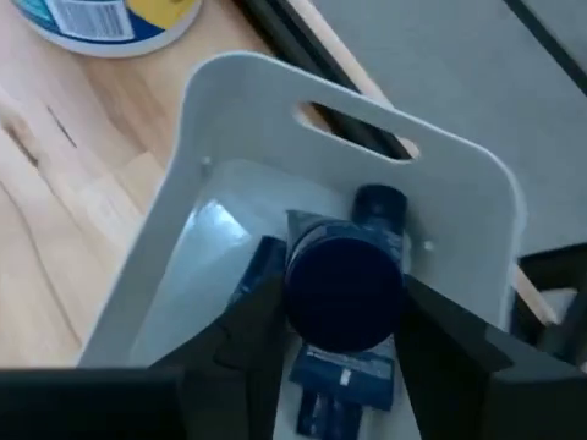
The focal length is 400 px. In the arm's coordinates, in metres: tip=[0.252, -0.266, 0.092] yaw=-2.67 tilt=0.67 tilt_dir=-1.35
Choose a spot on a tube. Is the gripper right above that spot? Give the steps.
Tube: pixel (345, 292)
Going straight down, the gripper lands at: (341, 289)
Offset right in the image ≈ -0.006 m
Offset up in the image ≈ -0.004 m
Image right, in the arm's axes = (cos(yaw), sin(yaw)) = (cos(-2.67), sin(-2.67)) = (-0.891, -0.454)
Image up, in the arm's axes = (-sin(yaw), cos(yaw)) = (0.454, -0.891)
Move = offset right · image right + offset up · image up = -0.006 · (-0.891, -0.454) + (-0.004) · (0.454, -0.891) = (0.004, 0.006) m
Target = tip + move = (0.252, -0.266) + (0.004, 0.006) = (0.256, -0.260) m
Length of the move = √(0.004² + 0.006²) = 0.007 m
Lined up (within 0.02 m)? 0.007 < 0.02, so yes
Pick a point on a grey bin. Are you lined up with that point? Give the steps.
Grey bin: pixel (278, 122)
Going straight down, the gripper lands at: (341, 289)
Offset right in the image ≈ -0.012 m
Offset up in the image ≈ 0.082 m
Image right, in the arm's axes = (cos(yaw), sin(yaw)) = (cos(-2.67), sin(-2.67)) = (-0.891, -0.454)
Image up, in the arm's axes = (-sin(yaw), cos(yaw)) = (0.454, -0.891)
Move = offset right · image right + offset up · image up = -0.012 · (-0.891, -0.454) + 0.082 · (0.454, -0.891) = (0.048, -0.068) m
Target = tip + move = (0.252, -0.266) + (0.048, -0.068) = (0.300, -0.334) m
Length of the move = √(0.048² + (-0.068)²) = 0.083 m
Lined up (within 0.02 m)? 0.083 ≥ 0.02, so no
